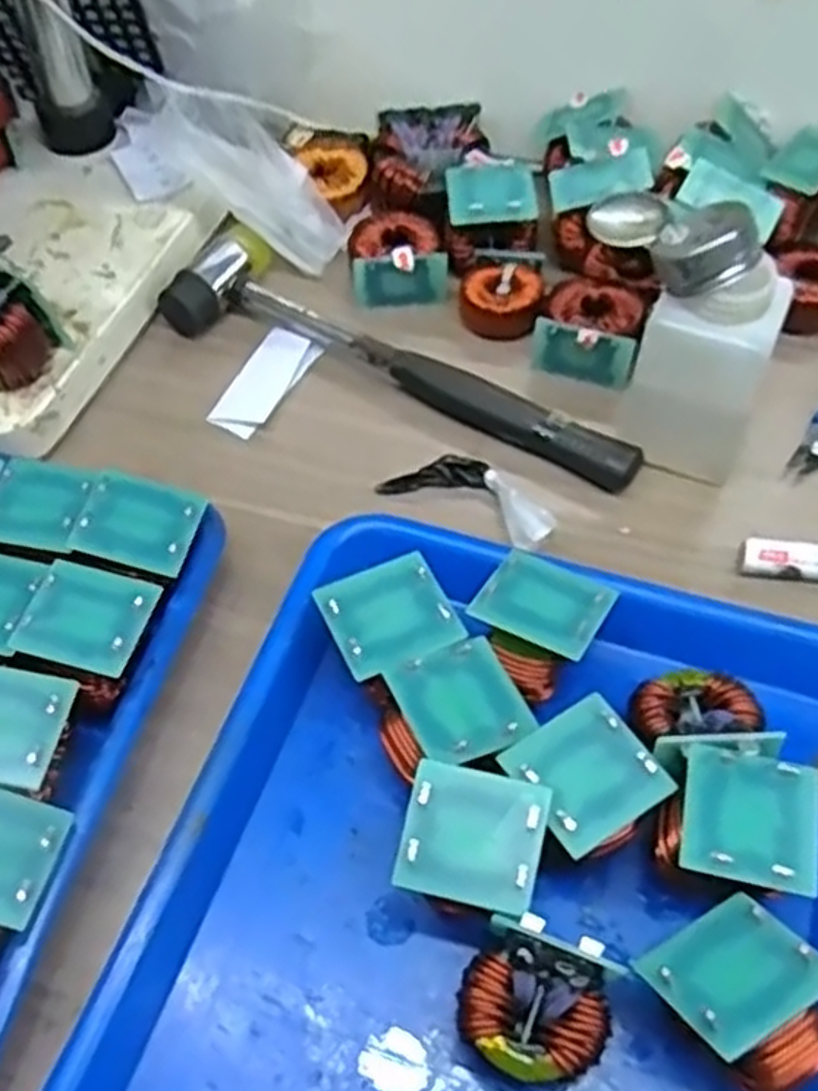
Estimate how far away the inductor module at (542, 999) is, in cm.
32.6
